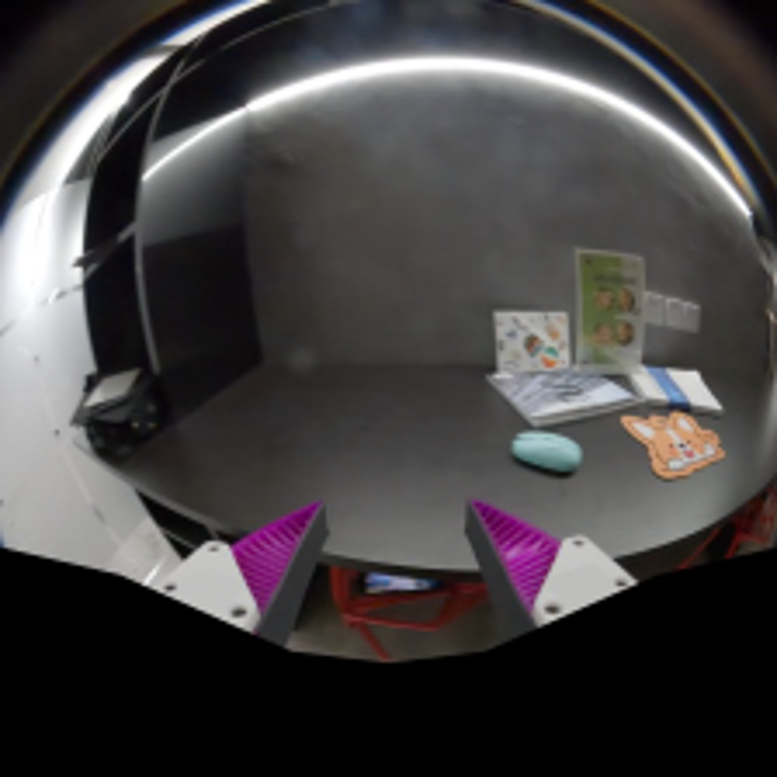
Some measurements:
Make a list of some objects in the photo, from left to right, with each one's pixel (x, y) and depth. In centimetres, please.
- red stool: [352, 605], 43.0 cm
- white illustrated card: [525, 341], 69.3 cm
- teal computer mouse: [539, 449], 38.2 cm
- magazine: [539, 397], 55.4 cm
- green booklet: [612, 286], 55.7 cm

